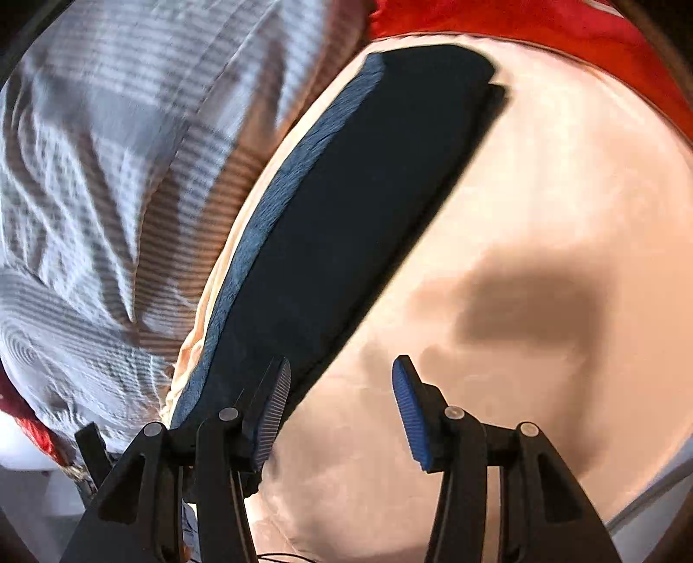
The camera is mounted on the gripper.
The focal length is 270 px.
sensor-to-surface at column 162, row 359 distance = 45.7 cm.
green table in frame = NO.
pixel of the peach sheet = column 541, row 181
